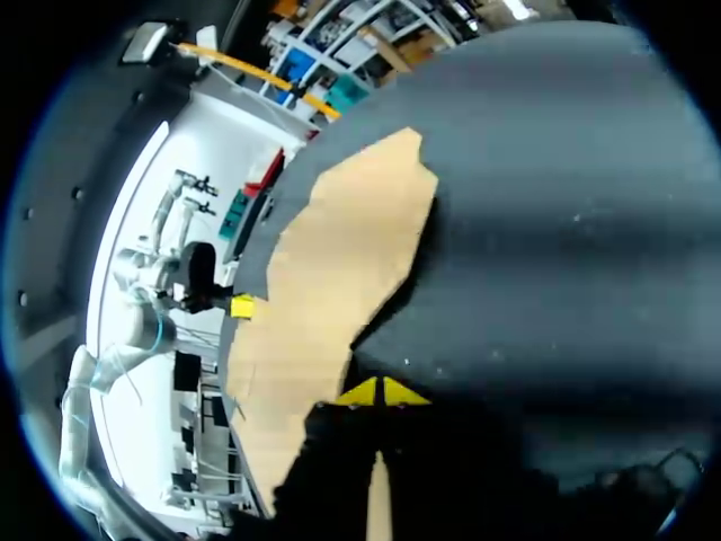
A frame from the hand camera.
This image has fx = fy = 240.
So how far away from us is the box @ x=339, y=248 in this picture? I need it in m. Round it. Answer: Around 0.19 metres
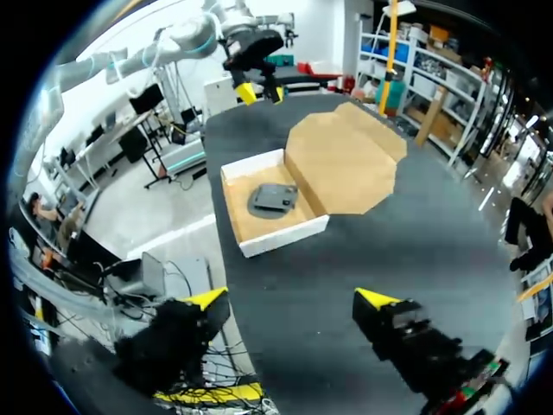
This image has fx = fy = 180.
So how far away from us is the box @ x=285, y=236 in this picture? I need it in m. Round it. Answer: Around 0.28 metres
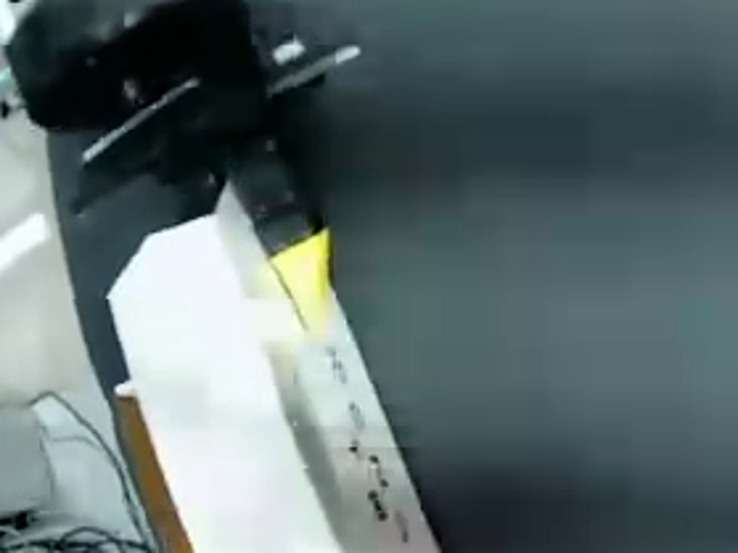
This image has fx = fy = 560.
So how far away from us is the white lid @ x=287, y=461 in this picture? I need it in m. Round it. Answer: Around 0.16 metres
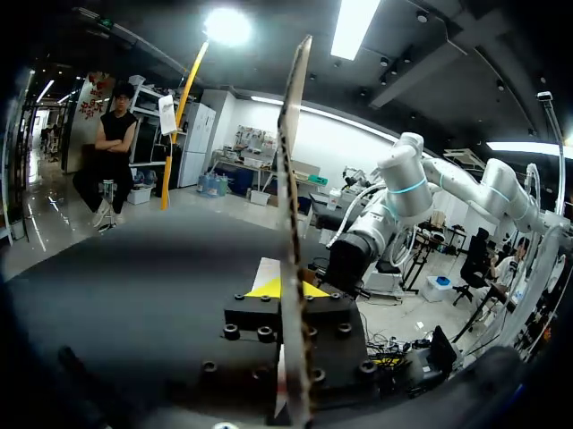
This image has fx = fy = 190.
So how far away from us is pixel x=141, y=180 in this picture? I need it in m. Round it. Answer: Around 2.41 metres
